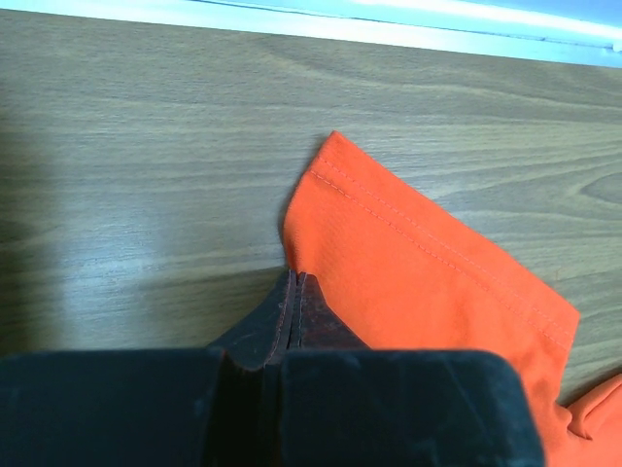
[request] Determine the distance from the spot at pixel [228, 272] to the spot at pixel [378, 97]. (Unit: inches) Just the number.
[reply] 3.8
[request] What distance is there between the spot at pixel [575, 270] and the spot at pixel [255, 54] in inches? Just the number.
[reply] 7.5
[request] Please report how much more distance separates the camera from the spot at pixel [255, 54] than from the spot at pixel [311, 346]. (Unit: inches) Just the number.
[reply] 2.7
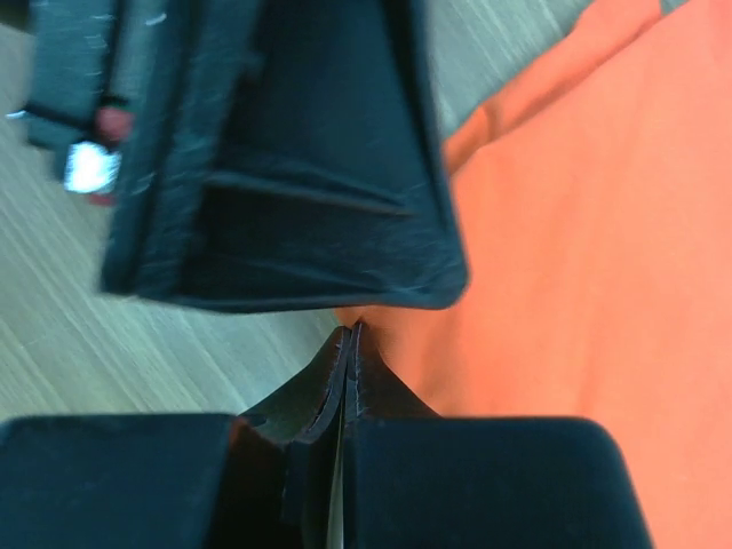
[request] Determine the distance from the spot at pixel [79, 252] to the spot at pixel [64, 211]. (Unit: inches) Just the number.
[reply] 0.7
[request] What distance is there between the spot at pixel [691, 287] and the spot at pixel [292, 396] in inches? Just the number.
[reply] 6.7
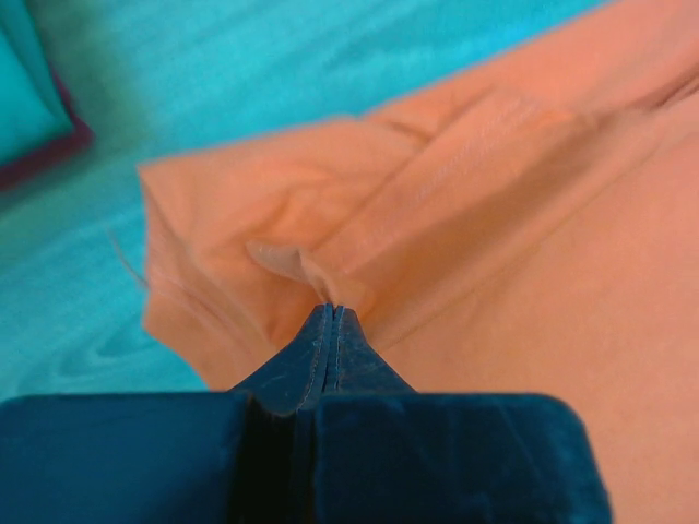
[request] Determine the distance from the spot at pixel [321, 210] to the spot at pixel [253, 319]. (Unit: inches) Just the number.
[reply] 2.4
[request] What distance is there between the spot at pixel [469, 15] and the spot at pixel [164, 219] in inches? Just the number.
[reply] 6.8
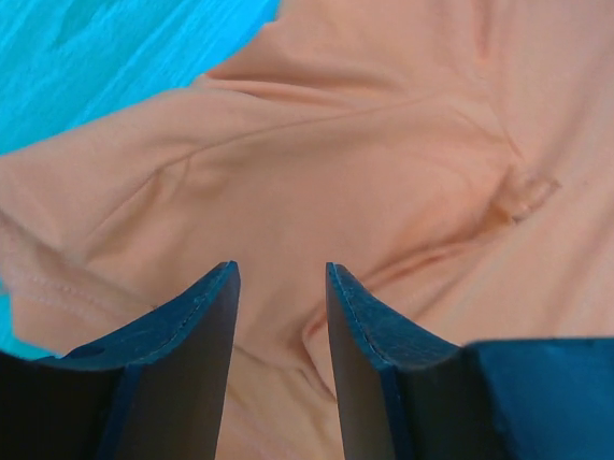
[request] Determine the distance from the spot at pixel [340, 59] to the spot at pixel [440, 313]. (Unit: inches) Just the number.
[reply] 5.6
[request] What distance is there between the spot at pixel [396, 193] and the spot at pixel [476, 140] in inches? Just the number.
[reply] 2.1
